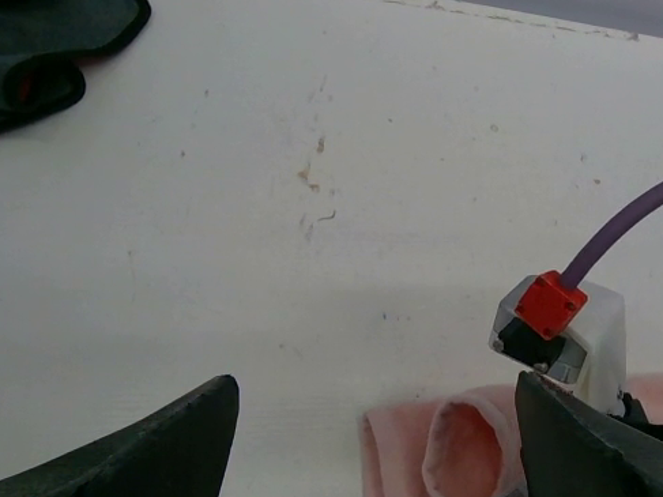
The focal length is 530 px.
(1) Is the tool tip left of the blackish cloth seen at (x=31, y=31)?
A: Yes
B: No
Solution: B
(2) What's the along-axis gap between the gripper tips and the blackish cloth seen at (x=31, y=31)?
A: 33.9 cm
B: 132.7 cm
C: 67.1 cm
D: 262.5 cm
Solution: A
